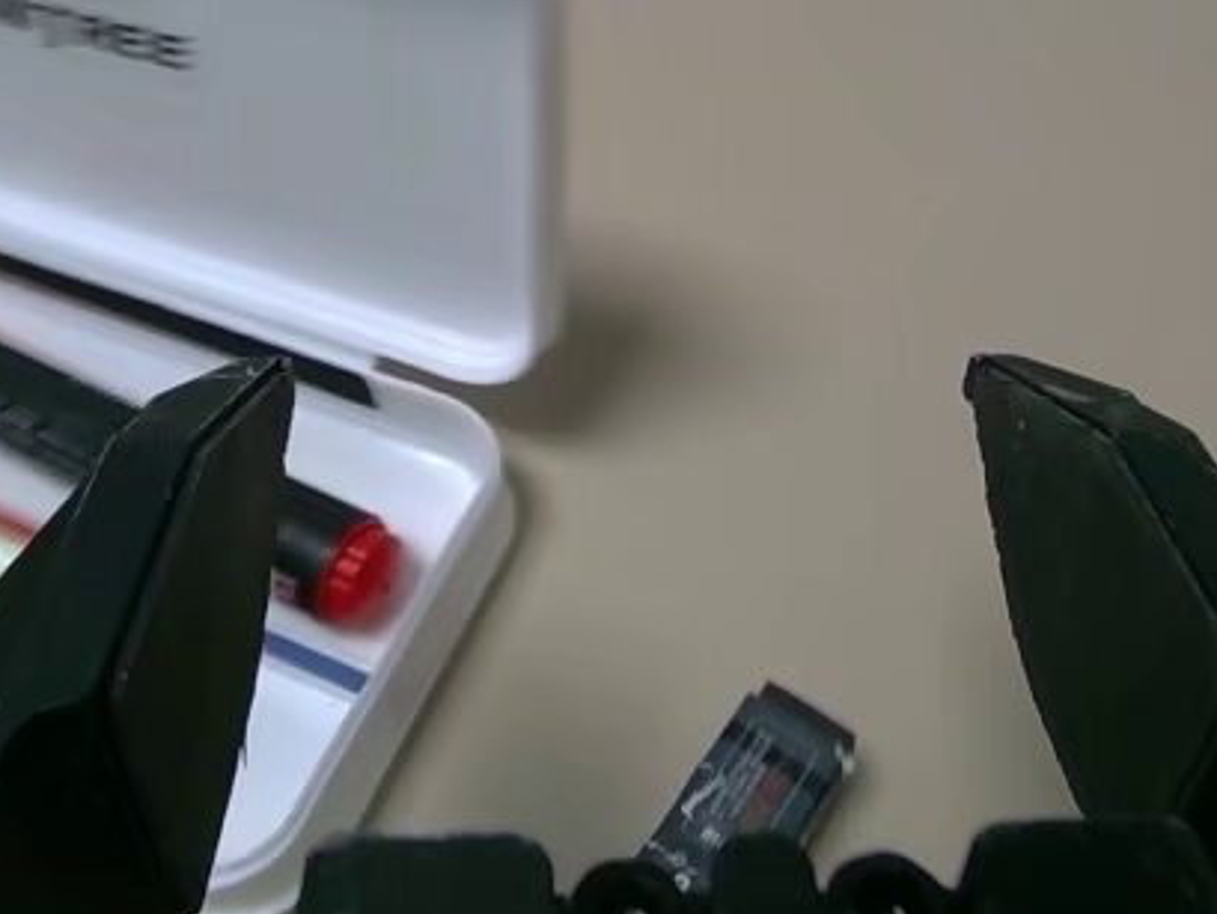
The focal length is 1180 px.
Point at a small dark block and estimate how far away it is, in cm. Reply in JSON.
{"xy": [751, 784], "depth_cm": 15.6}
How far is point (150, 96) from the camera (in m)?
0.199
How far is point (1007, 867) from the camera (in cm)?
6.0
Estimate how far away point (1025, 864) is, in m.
0.060
